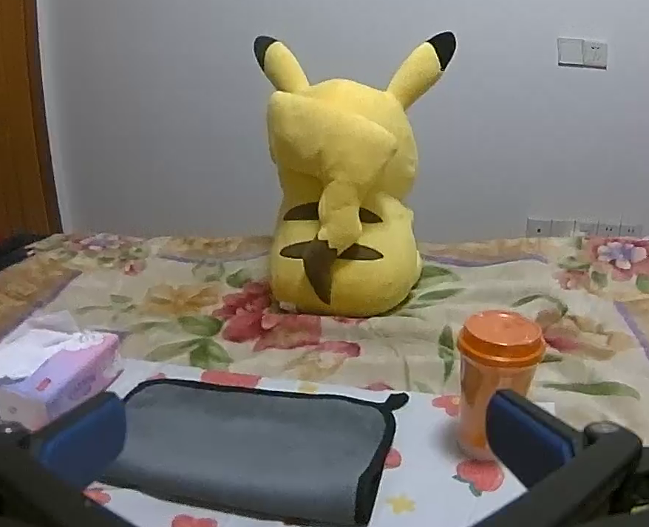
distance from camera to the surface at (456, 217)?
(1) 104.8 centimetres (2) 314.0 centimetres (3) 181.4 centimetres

(3) 181.4 centimetres

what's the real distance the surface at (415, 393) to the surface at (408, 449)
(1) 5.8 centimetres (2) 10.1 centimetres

(2) 10.1 centimetres

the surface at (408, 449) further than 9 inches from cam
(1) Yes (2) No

(1) Yes

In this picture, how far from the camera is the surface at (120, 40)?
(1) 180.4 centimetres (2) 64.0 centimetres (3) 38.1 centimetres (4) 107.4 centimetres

(1) 180.4 centimetres

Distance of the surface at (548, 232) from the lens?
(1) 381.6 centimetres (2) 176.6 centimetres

(2) 176.6 centimetres

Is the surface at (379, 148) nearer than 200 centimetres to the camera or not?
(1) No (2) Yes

(2) Yes

